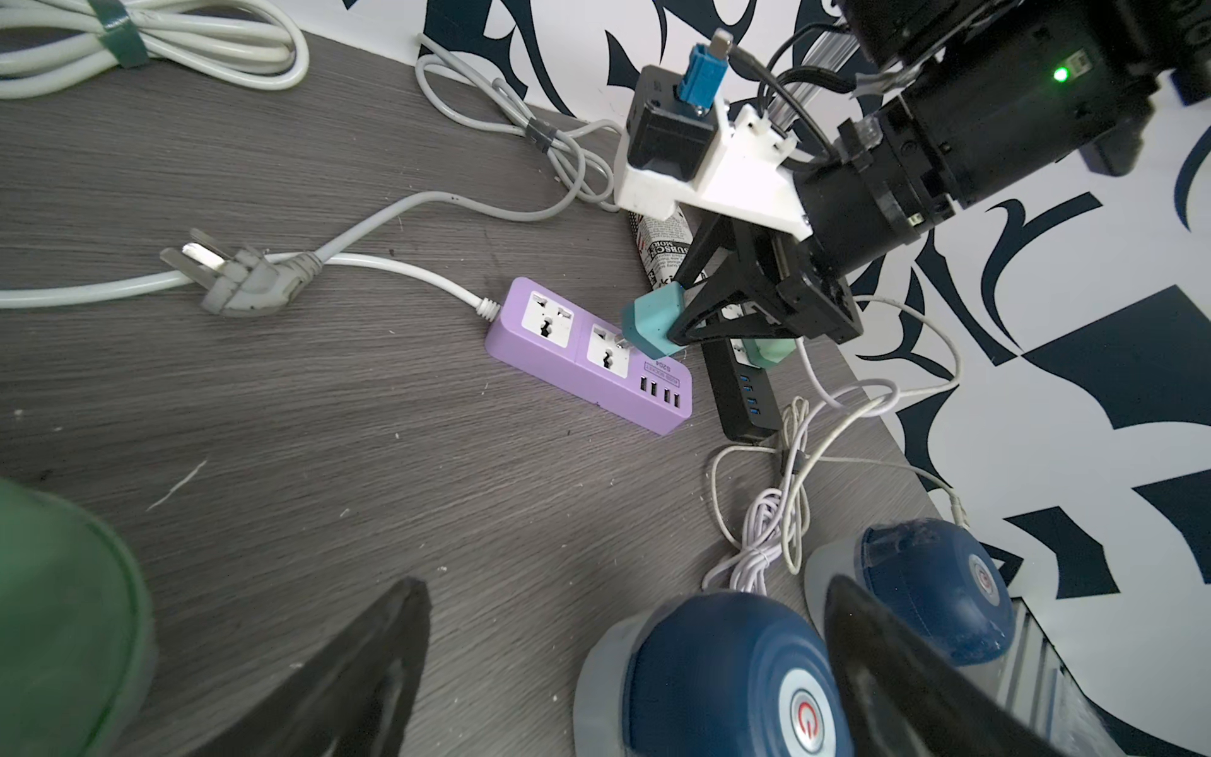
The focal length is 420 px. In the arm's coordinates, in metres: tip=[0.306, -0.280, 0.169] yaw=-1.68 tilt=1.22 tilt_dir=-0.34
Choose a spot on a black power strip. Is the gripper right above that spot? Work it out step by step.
Black power strip: pixel (750, 419)
Spot straight below the gripper: (438, 669)
Gap right in the picture ~ 0.212 m
Gap up in the picture ~ 0.178 m
Picture right, in the arm's axes = (cos(yaw), sin(yaw)) = (cos(-1.68), sin(-1.68)) = (-0.109, -0.994)
Picture up, in the arm's axes = (-sin(yaw), cos(yaw)) = (0.994, -0.109)
Move = gap right * picture right + gap up * picture up = 0.212 * (-0.109, -0.994) + 0.178 * (0.994, -0.109) = (0.154, -0.230) m
New position = tip + move = (0.306, -0.280) + (0.154, -0.230) = (0.460, -0.510) m
Distance to move = sqrt(0.154**2 + (-0.230)**2) = 0.277 m
Lined up (within 0.02 m)? 0.277 >= 0.02, so no
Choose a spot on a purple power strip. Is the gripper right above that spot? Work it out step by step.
Purple power strip: pixel (549, 337)
Spot straight below the gripper: (438, 669)
Gap right in the picture ~ 0.017 m
Gap up in the picture ~ 0.172 m
Picture right, in the arm's axes = (cos(yaw), sin(yaw)) = (cos(-1.68), sin(-1.68)) = (-0.109, -0.994)
Picture up, in the arm's axes = (-sin(yaw), cos(yaw)) = (0.994, -0.109)
Move = gap right * picture right + gap up * picture up = 0.017 * (-0.109, -0.994) + 0.172 * (0.994, -0.109) = (0.169, -0.036) m
New position = tip + move = (0.306, -0.280) + (0.169, -0.036) = (0.475, -0.316) m
Distance to move = sqrt(0.169**2 + (-0.036)**2) = 0.173 m
Lined up (within 0.02 m)? 0.173 >= 0.02, so no
